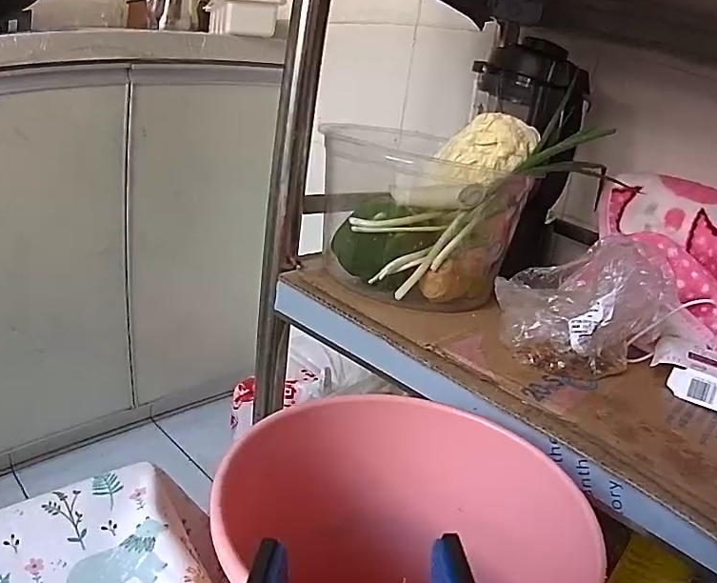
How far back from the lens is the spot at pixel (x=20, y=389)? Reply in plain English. Measured from the camera, the spot at pixel (x=20, y=389) is 35.7 in away.
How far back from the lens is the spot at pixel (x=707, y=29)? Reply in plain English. Measured from the camera, the spot at pixel (x=707, y=29) is 23.1 in away.
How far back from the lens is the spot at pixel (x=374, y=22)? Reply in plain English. Measured from the camera, the spot at pixel (x=374, y=22) is 39.5 in away.
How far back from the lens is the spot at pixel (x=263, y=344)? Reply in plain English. Measured from the camera, the spot at pixel (x=263, y=344) is 26.3 in away.
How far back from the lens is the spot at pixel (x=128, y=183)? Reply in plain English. Measured from the camera, the spot at pixel (x=128, y=183) is 37.3 in away.
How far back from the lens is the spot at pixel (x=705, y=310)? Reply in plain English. Measured from the camera, the spot at pixel (x=705, y=310) is 20.7 in away.
